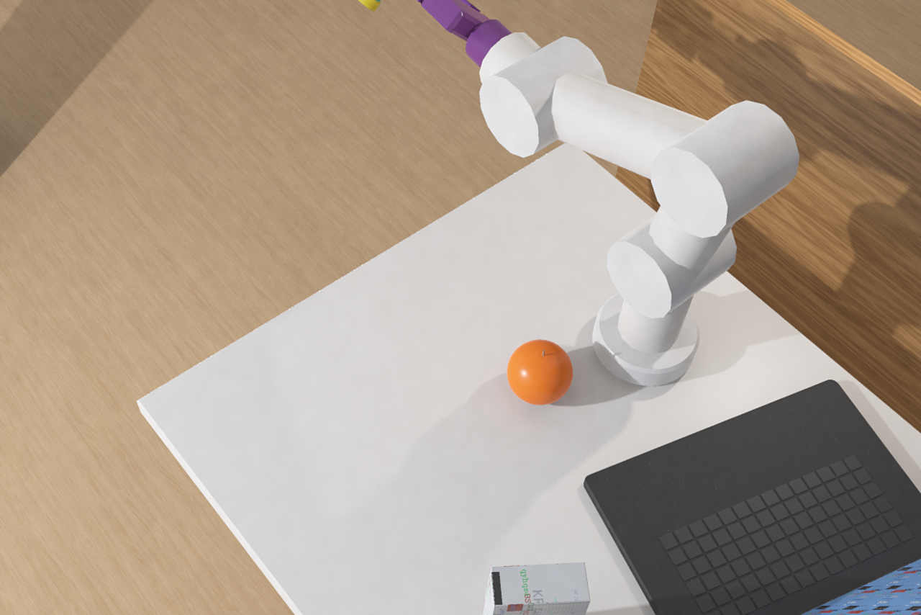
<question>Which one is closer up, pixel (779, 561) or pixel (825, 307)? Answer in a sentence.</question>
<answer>Pixel (779, 561) is in front.</answer>
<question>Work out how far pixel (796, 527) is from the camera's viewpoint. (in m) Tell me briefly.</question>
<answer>Around 1.20 m.</answer>
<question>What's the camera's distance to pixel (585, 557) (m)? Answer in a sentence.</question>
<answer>Pixel (585, 557) sits about 1.18 m away.</answer>
